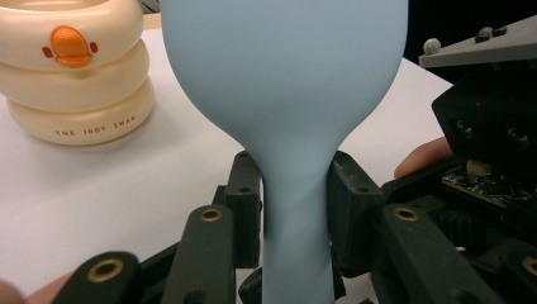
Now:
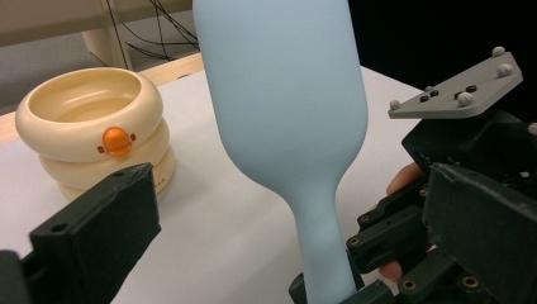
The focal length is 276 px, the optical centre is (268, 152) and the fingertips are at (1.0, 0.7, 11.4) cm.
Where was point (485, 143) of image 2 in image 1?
out of view
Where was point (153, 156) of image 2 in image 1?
[124, 84]
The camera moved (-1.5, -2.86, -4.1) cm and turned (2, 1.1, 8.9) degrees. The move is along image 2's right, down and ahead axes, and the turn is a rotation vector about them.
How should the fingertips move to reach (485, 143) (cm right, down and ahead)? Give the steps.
Match in image 1: out of view, so can't triangulate
Depth by eye ~ 12.6 cm
Right of the camera = (x - centre x) * depth / focal length = (485 - 268) * 12.6 / 276 = 9.9 cm
Down from the camera = (y - centre y) * depth / focal length = (143 - 152) * 12.6 / 276 = -0.4 cm
Offset = (right, down, depth) - fingertips = (9.9, -0.4, 12.6) - (1.0, 0.7, 11.4) = (8.9, -1.1, 1.2) cm
Would closing now pinch that exact spot? no
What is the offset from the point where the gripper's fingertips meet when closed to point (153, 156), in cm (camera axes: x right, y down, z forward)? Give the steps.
Match in image 1: (124, 84)
Lens distortion: small
Without the rotation = (124, 84) rotated by (-2, -1.1, -8.9) degrees = (110, 117)
Disparity in x = 110 - 153 = -43 px
Pixels from centre = 110 - 268 = -158 px
Depth = (focal length * move right - pixels from centre * move ahead) / disparity = (276 * (-1.5) - (-158) * (-4.1)) / (-43) = (-414 - 647.8) / (-43) = -1061.8 / (-43) = 24.7 cm
Right of the camera = (x - centre x) * depth / focal length = (153 - 268) * 24.7 / 276 = -10.3 cm
Down from the camera = (y - centre y) * depth / focal length = (156 - 152) * 24.7 / 276 = 0.4 cm
Offset = (right, down, depth) - fingertips = (-10.3, 0.4, 24.7) - (1.0, 0.7, 11.4) = (-11.3, -0.3, 13.3) cm
Would closing now pinch that exact spot? no
